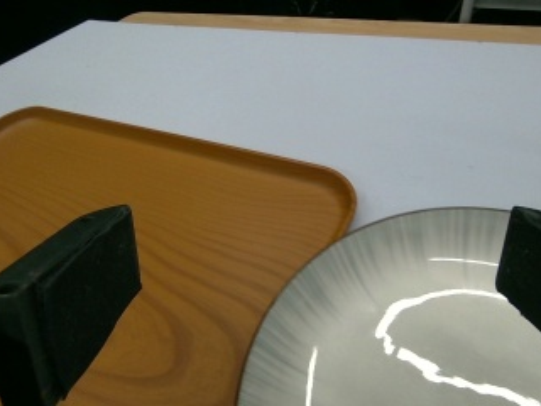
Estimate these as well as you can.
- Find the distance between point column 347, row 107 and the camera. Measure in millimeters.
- 309 millimeters
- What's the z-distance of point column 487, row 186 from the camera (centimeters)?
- 22.3 centimeters
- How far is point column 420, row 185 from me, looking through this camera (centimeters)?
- 23.3 centimeters
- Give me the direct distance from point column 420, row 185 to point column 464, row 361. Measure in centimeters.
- 11.3 centimeters
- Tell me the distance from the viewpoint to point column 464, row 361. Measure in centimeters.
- 15.3 centimeters
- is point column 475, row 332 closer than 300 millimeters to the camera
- yes
